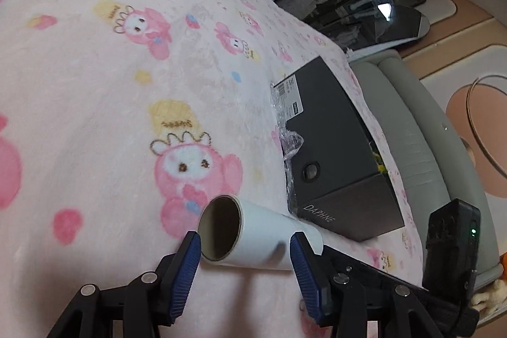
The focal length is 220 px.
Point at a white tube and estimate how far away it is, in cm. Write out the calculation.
Position in the image: (230, 227)
Opposite edges: (256, 268), (264, 207)
Size in the image = √((264 - 256)² + (268 - 207)²) = 62 px
Actual size ≈ 3.8 cm
Distance = focal length · actual size / size in the image = 220 · 3.8 / 62 = 13.5 cm
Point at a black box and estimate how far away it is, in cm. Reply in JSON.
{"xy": [344, 191], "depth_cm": 20.9}
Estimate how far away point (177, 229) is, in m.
0.122
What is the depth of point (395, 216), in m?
0.288
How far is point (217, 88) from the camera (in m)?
0.204
